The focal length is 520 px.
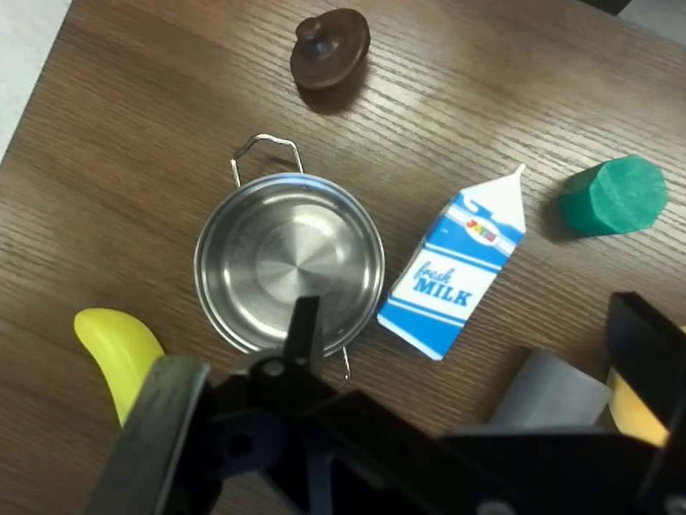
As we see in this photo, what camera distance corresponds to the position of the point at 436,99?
30.5 centimetres

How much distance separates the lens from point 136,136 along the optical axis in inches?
12.53

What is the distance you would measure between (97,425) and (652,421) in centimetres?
30.9

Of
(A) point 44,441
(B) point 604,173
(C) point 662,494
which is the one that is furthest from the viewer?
(A) point 44,441

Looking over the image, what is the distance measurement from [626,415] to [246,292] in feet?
0.712

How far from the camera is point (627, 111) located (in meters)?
0.297

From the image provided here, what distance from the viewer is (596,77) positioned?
298 millimetres

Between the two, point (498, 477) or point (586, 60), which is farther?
point (586, 60)

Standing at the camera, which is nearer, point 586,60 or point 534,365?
point 534,365

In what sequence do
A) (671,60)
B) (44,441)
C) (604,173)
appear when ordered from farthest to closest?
(44,441), (671,60), (604,173)

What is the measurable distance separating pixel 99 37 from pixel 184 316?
17.3cm

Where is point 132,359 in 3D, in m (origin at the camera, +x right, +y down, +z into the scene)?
(-0.112, 0.055, 0.288)

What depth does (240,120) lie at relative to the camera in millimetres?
314

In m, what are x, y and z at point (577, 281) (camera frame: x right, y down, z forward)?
(0.137, 0.014, 0.299)

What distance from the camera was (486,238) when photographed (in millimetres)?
252

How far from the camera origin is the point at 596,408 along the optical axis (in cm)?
25.8

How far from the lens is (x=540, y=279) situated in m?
0.300

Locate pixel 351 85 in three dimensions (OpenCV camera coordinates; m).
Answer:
(0.005, -0.101, 0.309)

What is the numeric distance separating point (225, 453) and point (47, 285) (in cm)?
25.6

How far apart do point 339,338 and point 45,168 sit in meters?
0.203

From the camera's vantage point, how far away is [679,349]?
0.122 meters

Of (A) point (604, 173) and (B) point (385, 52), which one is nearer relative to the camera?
(A) point (604, 173)

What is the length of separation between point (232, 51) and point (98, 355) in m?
0.188
